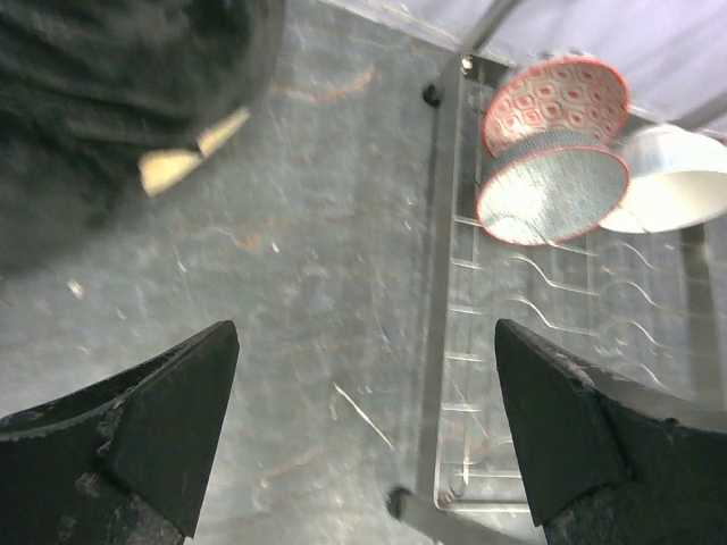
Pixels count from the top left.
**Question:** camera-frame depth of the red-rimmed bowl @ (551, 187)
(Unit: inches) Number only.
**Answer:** 15.6

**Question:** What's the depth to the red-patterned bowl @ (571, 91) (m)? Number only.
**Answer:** 0.399

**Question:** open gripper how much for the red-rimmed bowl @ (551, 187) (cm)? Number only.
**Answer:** 11.2

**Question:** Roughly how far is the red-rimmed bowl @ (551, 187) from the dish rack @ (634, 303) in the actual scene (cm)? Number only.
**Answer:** 18.5

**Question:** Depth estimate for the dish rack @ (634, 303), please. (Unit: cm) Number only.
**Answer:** 47.9

